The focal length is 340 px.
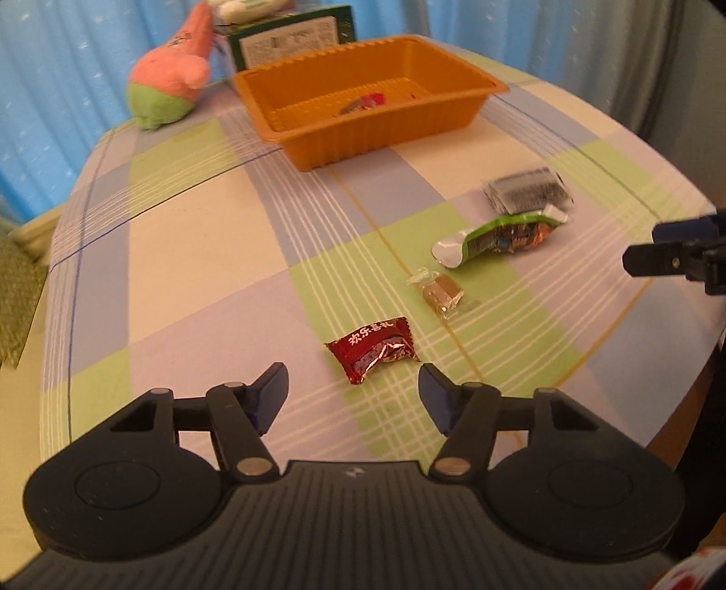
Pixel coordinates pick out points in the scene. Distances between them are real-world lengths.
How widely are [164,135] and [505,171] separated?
49.0 centimetres

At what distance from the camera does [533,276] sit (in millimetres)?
229

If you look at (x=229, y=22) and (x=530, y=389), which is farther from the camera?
(x=229, y=22)

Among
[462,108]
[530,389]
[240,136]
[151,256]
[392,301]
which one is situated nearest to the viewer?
[530,389]

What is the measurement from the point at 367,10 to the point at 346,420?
3.051 feet

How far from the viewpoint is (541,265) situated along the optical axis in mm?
233

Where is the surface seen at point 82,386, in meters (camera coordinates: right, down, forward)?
(-0.224, 0.082, 0.204)

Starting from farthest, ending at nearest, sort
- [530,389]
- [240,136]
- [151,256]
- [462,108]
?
1. [240,136]
2. [462,108]
3. [151,256]
4. [530,389]

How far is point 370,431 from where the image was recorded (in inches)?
7.07

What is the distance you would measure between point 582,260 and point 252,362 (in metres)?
0.264

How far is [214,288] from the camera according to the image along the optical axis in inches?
9.86

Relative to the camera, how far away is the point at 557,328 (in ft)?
0.662

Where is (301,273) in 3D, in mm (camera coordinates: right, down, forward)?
(-40, -10, 251)

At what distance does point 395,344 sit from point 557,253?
0.159 metres

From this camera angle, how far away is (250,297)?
0.793 feet

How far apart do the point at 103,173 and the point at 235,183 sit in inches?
11.45

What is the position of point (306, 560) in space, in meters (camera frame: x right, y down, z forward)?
(-0.007, 0.040, 0.038)

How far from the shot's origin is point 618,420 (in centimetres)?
15.6

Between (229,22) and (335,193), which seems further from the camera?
(229,22)

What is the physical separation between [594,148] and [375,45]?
1.073 feet

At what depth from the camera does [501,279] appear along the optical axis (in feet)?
0.753

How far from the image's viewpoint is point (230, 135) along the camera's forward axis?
395mm
